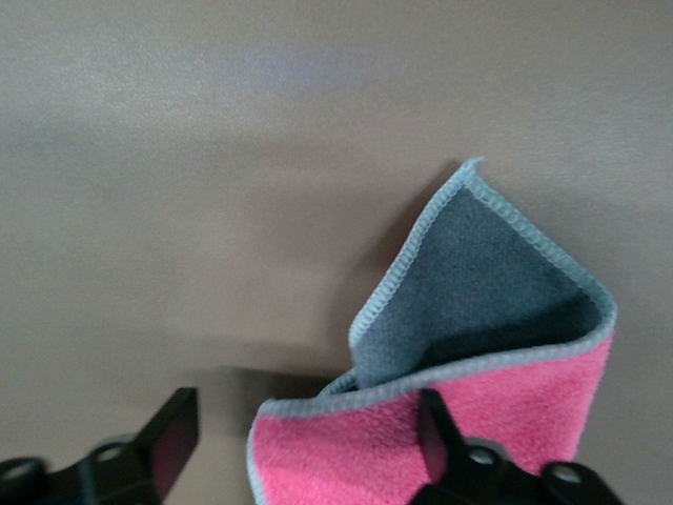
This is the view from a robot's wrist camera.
Input: does the towel at (463,326) sit further than 90 millimeters away from the lens
Output: Yes
